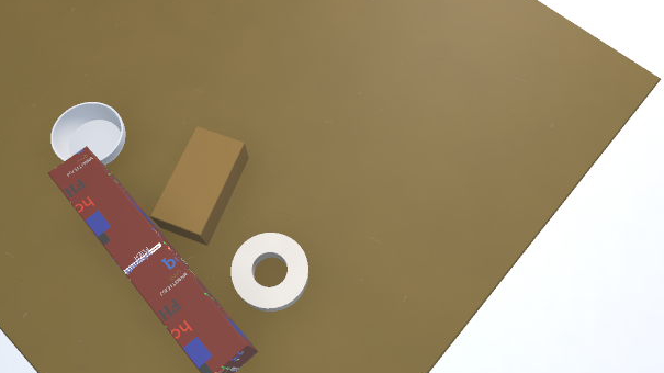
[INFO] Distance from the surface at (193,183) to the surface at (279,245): 97 millimetres
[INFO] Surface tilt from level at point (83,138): 0°
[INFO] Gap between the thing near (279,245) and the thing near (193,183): 32 millimetres
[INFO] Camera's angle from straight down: 22°
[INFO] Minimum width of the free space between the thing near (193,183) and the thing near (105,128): 66 millimetres
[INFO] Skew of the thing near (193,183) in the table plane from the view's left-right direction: 70°
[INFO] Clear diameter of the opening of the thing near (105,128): 66 millimetres
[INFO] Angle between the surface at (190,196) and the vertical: 90°
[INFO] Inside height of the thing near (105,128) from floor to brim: 20 millimetres
